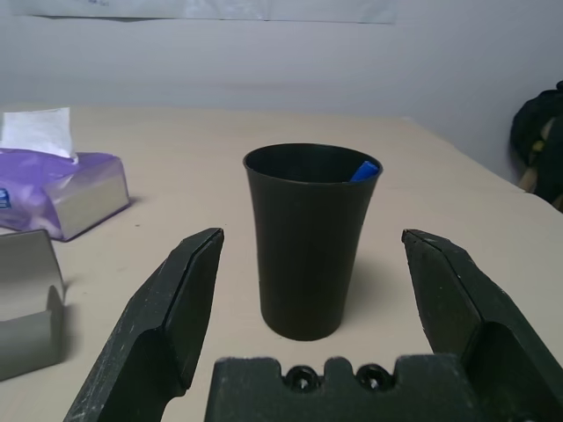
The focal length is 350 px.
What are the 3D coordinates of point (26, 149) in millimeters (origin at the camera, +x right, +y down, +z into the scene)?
(-264, -63, 362)

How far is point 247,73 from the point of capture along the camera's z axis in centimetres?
136.9

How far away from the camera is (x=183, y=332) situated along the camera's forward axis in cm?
8.6

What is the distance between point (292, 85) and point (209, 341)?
1297 mm

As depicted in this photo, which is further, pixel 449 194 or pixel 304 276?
pixel 449 194

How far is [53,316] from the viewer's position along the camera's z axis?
0.210m

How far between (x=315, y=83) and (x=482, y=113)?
27.56 inches

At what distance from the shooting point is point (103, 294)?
265 millimetres

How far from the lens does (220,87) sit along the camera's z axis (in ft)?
4.575

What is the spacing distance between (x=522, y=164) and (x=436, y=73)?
58.1 cm

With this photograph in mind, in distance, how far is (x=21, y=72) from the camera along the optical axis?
1.398 meters

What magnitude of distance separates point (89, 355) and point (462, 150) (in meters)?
1.596

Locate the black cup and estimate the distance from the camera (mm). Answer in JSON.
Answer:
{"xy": [310, 236], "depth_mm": 195}

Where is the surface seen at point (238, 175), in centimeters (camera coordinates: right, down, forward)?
(-5.8, -5.1, 52.9)

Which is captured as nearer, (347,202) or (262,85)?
(347,202)

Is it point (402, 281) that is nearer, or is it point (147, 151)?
point (402, 281)

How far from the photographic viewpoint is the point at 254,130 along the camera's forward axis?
81.9 centimetres

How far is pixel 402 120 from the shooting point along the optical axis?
1.038m
